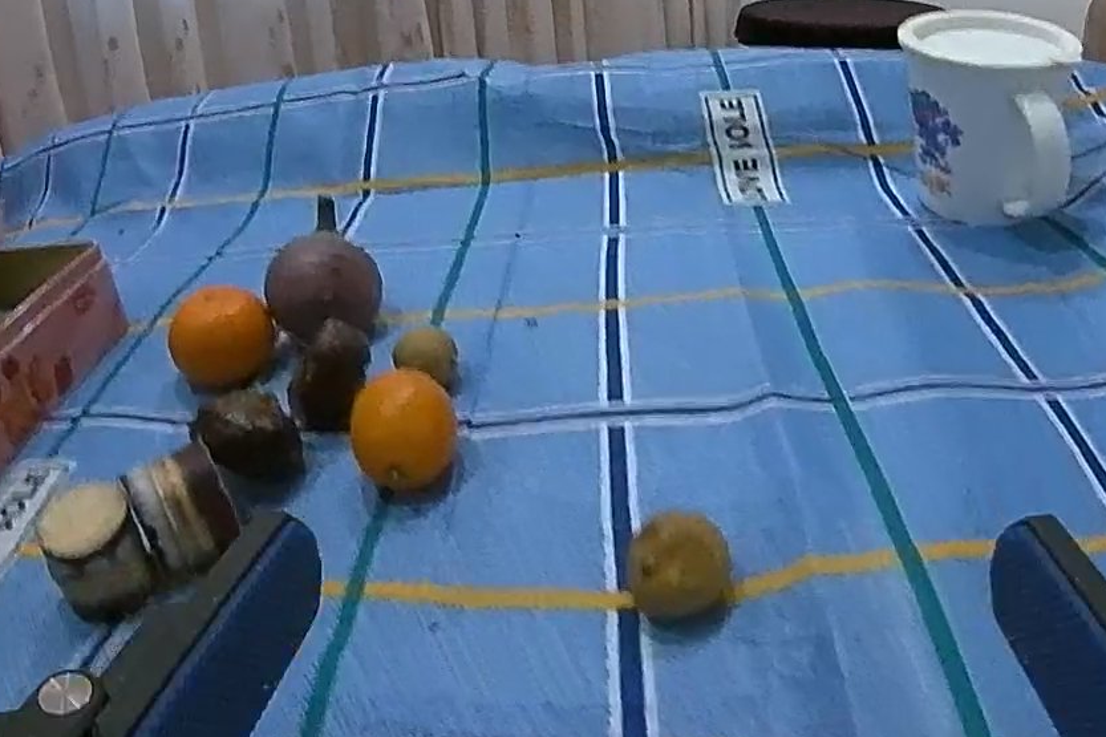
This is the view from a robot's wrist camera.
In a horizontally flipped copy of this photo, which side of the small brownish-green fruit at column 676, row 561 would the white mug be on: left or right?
left
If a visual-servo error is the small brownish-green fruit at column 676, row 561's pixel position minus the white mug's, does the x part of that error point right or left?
left
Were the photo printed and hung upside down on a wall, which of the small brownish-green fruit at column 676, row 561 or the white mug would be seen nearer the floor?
the white mug
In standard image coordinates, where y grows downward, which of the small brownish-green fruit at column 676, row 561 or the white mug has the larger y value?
the small brownish-green fruit
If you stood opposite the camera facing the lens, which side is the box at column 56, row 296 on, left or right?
right
